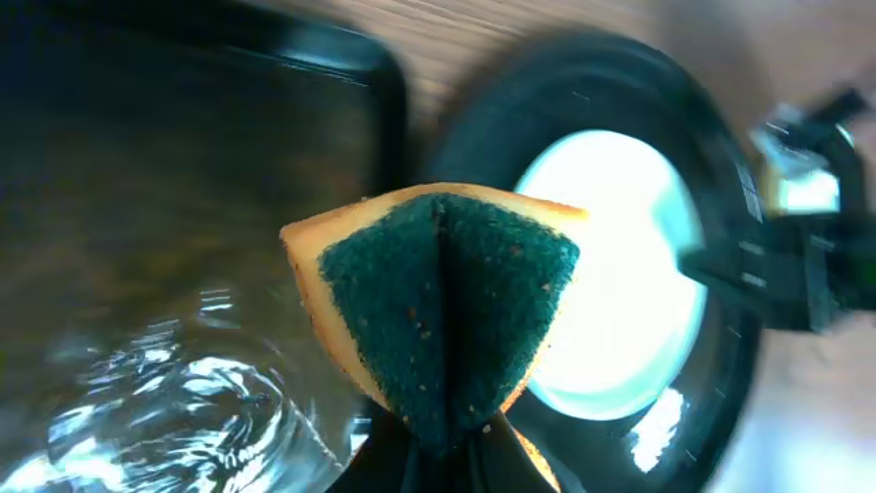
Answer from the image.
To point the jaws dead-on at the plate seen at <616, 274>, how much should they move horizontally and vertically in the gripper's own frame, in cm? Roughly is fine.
The alignment correction needed for the plate seen at <616, 274> in the gripper frame is 13 cm to the right and 9 cm down.

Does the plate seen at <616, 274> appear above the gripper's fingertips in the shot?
Yes.

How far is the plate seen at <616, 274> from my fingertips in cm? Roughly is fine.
Measured from the fingertips, the plate seen at <616, 274> is 26 cm away.

